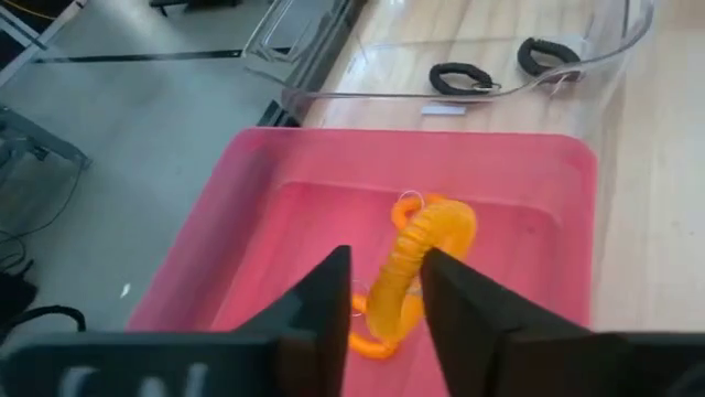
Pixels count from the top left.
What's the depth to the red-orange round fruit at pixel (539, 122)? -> no red-orange round fruit in this image
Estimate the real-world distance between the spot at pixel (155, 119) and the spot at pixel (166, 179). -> 22.3 in
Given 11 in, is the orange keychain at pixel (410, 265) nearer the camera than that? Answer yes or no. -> yes
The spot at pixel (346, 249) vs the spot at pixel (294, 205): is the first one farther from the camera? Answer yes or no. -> no
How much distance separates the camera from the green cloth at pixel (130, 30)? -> can't see any green cloth
